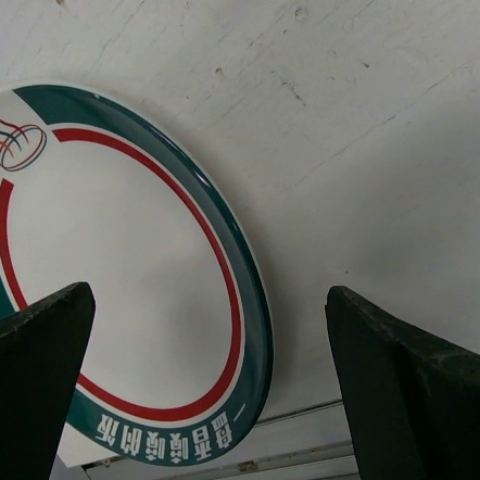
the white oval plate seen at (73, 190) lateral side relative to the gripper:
Left.
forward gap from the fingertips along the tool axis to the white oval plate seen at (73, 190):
71 millimeters.
